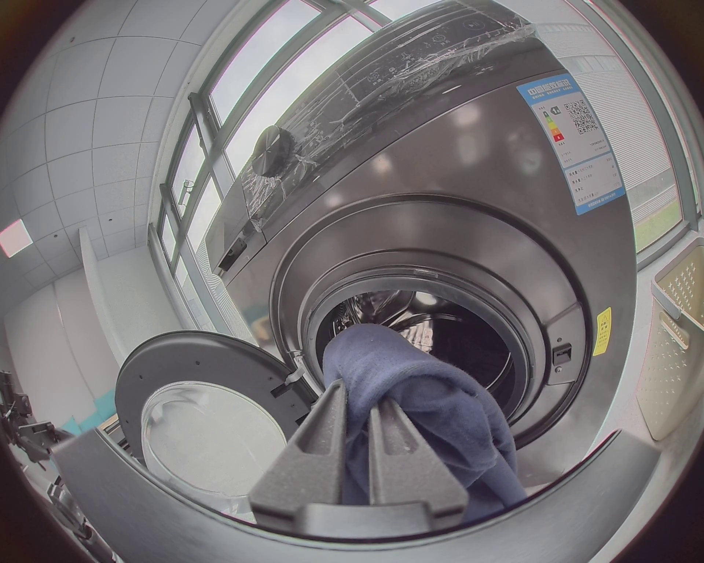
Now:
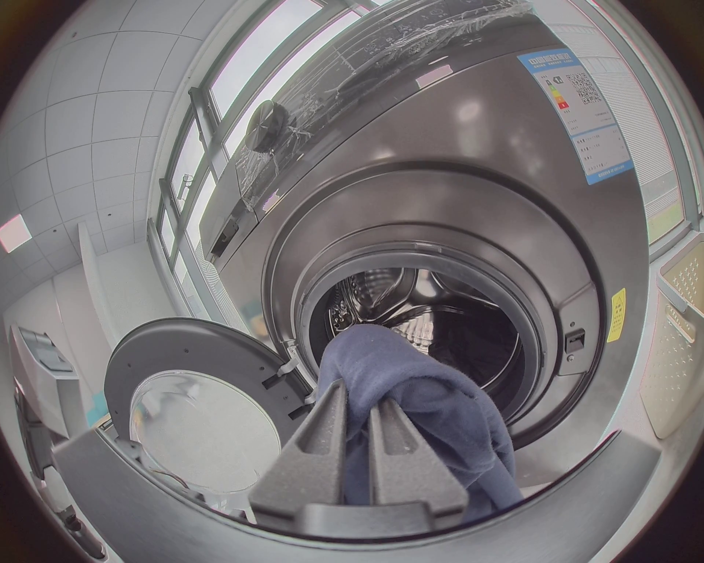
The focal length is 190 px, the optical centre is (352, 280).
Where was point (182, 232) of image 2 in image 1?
[183, 237]
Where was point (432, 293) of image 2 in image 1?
[432, 301]
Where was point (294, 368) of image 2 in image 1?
[300, 377]
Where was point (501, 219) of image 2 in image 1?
[492, 247]
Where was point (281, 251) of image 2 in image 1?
[289, 270]
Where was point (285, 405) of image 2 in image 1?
[292, 412]
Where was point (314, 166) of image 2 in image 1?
[320, 194]
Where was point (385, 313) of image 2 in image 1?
[386, 321]
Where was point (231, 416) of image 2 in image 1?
[242, 424]
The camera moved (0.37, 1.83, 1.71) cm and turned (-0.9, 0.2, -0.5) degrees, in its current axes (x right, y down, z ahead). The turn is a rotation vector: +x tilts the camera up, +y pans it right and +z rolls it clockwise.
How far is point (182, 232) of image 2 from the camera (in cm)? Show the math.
Match in image 1: (183, 237)
Lens distortion: too large to triangulate
Estimated depth: about 207.0 cm
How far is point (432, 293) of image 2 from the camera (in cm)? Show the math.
Match in image 1: (432, 301)
Lens distortion: small
Corrected for the turn = (432, 301) rotated by (0.9, -0.2, 0.5) degrees = (431, 299)
Shift in y = 299 - 293 = 6 px, too small to triangulate
Estimated depth: about 44.7 cm
